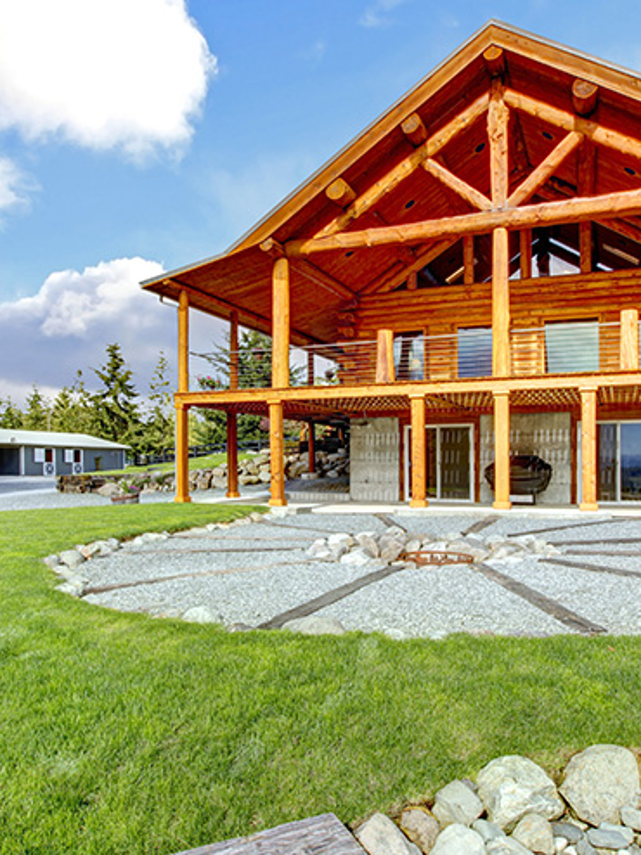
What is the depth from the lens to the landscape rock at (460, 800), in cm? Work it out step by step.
Edge pixels: (431, 808), (483, 808)
True size across the line of sight: about 19.8 cm
Apparent size = 483 - 431 = 52 px
Focal length: about 580 px
Distance = focal length * true size / apparent size = 580 * 19.8 / 52 = 220.8 cm
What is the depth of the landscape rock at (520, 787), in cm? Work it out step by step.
Edge pixels: (476, 791), (558, 791)
True size across the line of sight: about 31.9 cm
Apparent size = 558 - 476 = 82 px
Distance = focal length * true size / apparent size = 580 * 31.9 / 82 = 225.6 cm
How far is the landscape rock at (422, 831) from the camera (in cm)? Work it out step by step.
Edge pixels: (401, 812), (434, 843)
True size across the line of sight: about 16.8 cm
Apparent size = sqrt((434 - 401)^2 + (843 - 812)^2) = 45 px
Distance = focal length * true size / apparent size = 580 * 16.8 / 45 = 216.5 cm
